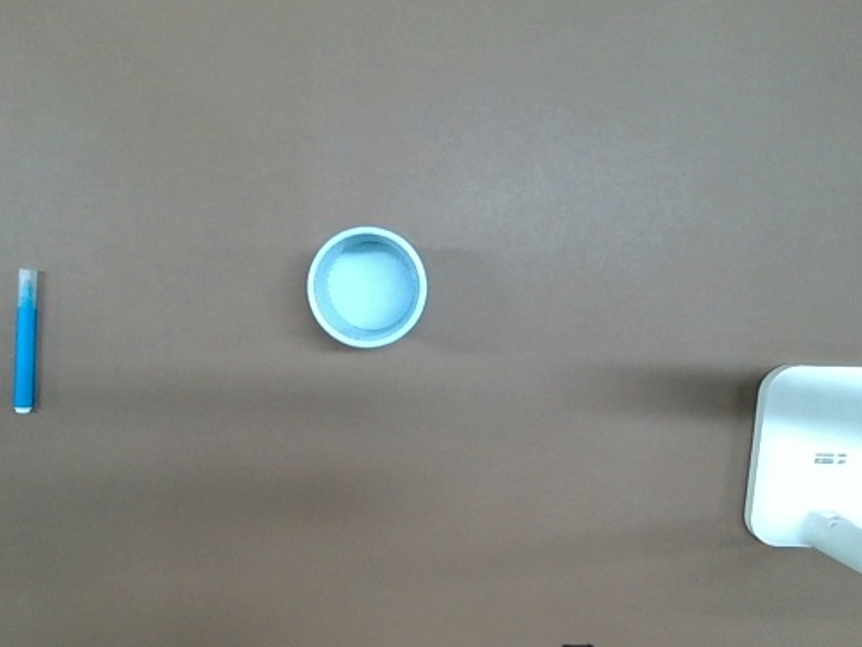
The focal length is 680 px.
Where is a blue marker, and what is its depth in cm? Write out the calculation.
Location: (27, 275)
Endpoints: (23, 413), (27, 270)
Size in the image = √((27 − 23)² + (413 − 270)²) = 143 px
Physical size ≈ 13.0 cm
Distance = focal length × physical size ÷ size in the image = 680 × 13.0 ÷ 143 = 61.8 cm
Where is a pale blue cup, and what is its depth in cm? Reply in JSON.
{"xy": [369, 288], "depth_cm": 60.0}
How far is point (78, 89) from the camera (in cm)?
58.3
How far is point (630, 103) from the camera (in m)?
0.574
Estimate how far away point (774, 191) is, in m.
0.584
